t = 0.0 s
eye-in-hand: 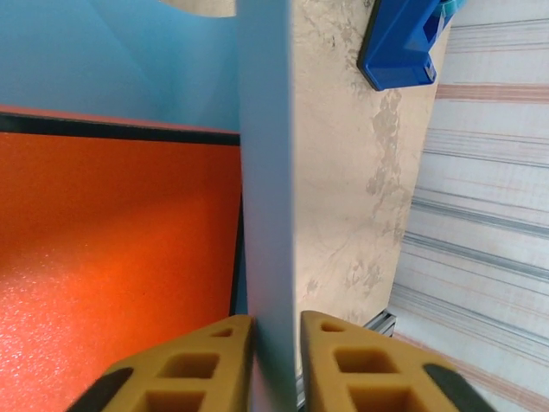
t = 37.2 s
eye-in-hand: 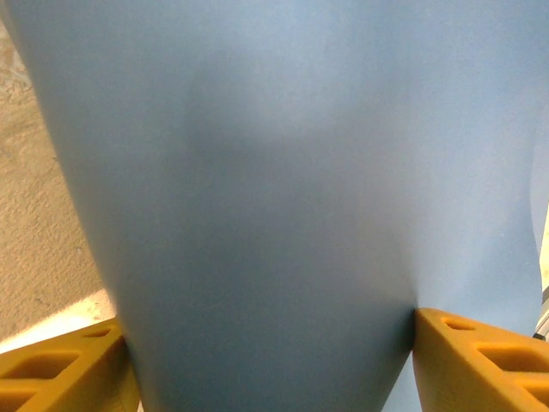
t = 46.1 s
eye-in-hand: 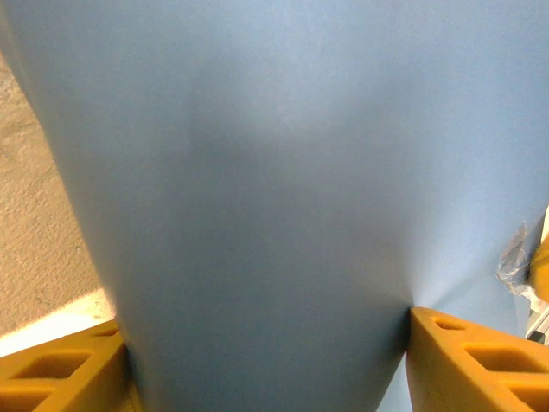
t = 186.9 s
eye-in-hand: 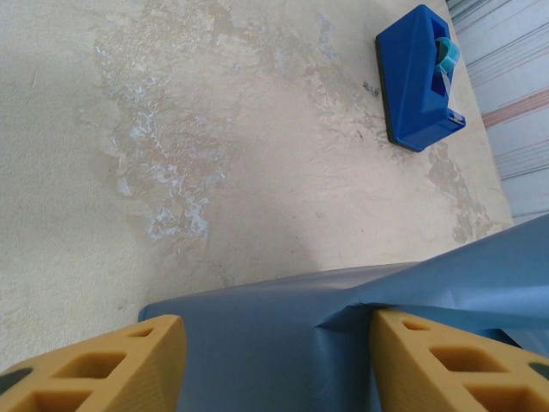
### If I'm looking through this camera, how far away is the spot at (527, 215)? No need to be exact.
About 623 millimeters.

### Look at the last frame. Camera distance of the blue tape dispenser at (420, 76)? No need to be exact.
About 375 millimeters.

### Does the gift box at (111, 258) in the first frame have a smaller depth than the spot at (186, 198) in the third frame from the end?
No.

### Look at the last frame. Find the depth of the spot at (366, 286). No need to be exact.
About 92 millimeters.

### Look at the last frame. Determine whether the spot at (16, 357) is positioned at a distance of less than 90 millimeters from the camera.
No.

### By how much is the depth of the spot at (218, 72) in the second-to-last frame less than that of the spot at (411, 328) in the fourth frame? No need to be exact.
26 millimeters.

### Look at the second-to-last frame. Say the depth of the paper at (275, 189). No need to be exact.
About 63 millimeters.

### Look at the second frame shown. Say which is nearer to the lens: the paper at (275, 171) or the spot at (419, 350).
The paper at (275, 171).

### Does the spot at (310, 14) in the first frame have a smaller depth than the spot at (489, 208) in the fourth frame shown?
Yes.

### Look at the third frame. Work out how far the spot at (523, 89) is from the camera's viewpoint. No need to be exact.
About 88 millimeters.

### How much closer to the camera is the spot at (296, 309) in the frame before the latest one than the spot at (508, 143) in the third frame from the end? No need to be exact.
22 millimeters.

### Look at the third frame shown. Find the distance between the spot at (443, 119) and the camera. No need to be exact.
About 76 millimeters.

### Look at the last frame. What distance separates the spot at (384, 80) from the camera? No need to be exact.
About 412 millimeters.

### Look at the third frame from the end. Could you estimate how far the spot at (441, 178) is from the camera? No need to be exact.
About 82 millimeters.

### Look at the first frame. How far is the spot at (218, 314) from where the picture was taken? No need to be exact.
About 161 millimeters.

